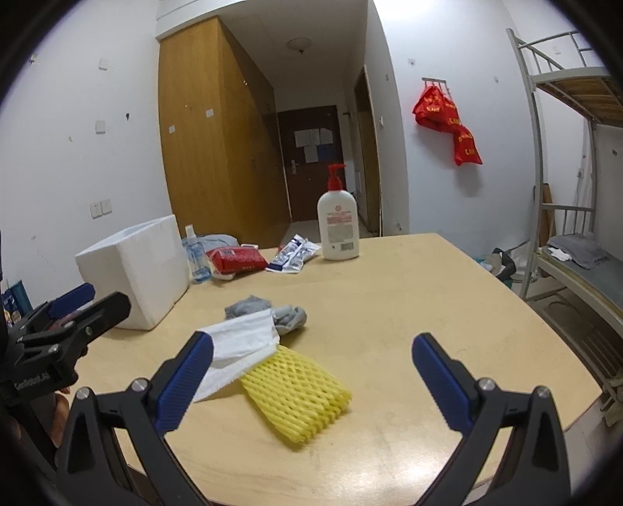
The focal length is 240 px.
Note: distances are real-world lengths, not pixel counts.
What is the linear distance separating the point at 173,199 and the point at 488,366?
2128 millimetres

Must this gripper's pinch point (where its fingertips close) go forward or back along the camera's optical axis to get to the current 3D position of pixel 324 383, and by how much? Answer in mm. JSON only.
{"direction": "forward", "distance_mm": 54}

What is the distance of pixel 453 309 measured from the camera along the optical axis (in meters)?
0.295

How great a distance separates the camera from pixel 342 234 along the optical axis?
48.3 centimetres

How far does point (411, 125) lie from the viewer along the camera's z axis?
1.320 m

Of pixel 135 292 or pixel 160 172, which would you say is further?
pixel 160 172

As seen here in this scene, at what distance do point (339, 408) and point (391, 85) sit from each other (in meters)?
1.903

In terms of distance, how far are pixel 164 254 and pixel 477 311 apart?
0.533 metres

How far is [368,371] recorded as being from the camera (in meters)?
0.228

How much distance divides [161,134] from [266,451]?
2179 millimetres

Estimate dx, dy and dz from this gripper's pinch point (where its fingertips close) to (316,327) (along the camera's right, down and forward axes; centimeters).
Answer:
(0.5, 4.7, 18.0)

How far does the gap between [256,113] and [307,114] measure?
1535 mm

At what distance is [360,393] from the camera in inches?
7.96

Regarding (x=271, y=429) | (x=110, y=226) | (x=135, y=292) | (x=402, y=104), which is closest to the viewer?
(x=271, y=429)

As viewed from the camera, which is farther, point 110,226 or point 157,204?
point 157,204

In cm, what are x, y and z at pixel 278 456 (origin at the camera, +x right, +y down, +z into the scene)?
(-2.7, 15.7, 14.7)

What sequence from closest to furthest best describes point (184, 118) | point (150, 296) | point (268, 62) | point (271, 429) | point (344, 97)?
point (271, 429) → point (150, 296) → point (184, 118) → point (268, 62) → point (344, 97)

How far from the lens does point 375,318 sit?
1.014ft

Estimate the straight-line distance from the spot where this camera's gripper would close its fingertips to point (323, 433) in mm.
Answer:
114

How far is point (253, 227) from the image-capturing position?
2140 mm

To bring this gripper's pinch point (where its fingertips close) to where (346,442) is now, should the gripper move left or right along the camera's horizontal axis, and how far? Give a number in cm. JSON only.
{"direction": "right", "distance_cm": 2.7}

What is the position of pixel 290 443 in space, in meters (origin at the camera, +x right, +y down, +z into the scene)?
(-0.018, 0.150, 0.159)

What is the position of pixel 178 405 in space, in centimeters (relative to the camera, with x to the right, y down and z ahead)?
(-5.0, 5.3, 6.7)

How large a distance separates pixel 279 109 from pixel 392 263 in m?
4.153

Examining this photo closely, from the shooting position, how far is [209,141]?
1507mm

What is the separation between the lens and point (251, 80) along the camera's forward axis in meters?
2.105

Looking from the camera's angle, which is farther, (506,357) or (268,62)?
(268,62)
